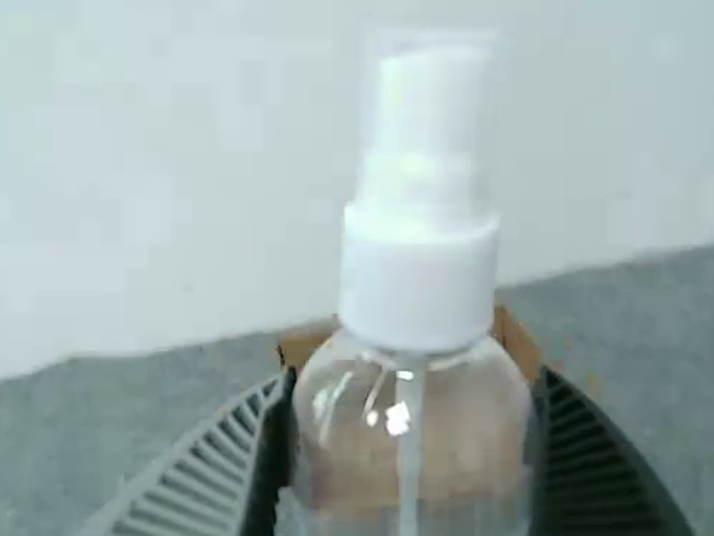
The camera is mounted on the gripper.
distance from camera to pixel (532, 429) (inches)? Format: JSON
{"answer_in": 4.2}
Let me know the depth of pixel (414, 304). (Unit: inches) Format: JSON
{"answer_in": 3.9}
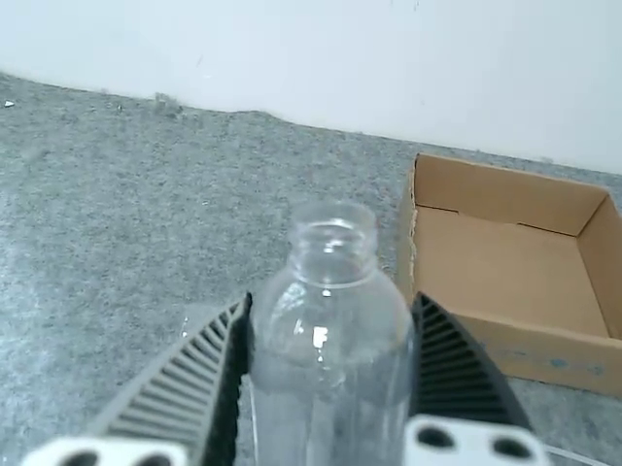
distance from camera to pixel (609, 365) (inches)? Format: JSON
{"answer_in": 10.9}
Let me know the depth of pixel (232, 335). (Unit: inches) Format: JSON
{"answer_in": 4.3}
